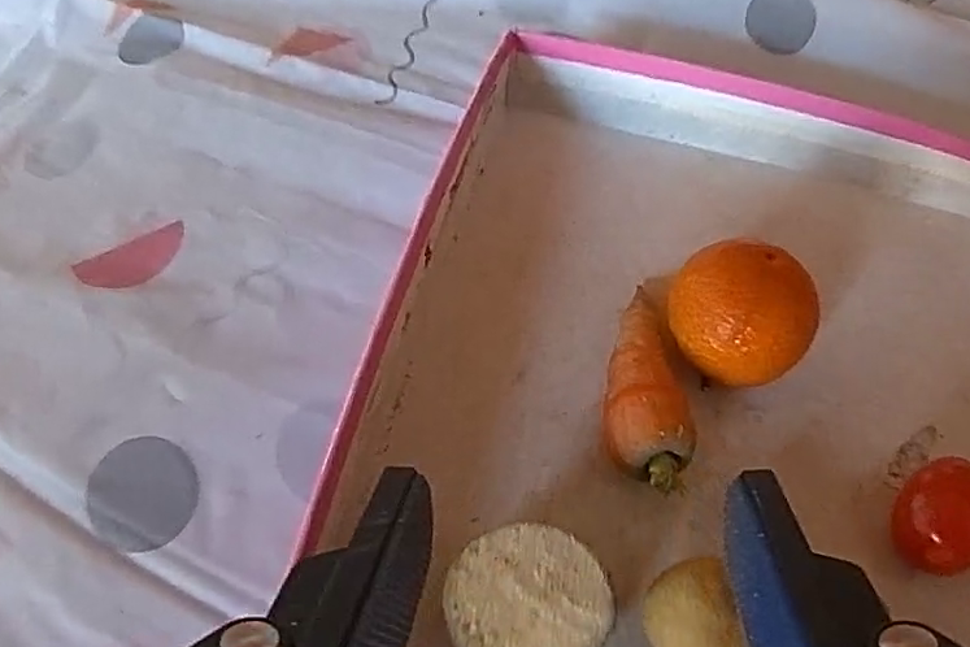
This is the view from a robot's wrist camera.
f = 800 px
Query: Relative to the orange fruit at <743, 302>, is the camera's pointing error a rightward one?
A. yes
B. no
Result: B
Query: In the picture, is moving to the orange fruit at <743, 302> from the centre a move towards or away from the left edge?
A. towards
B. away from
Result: B
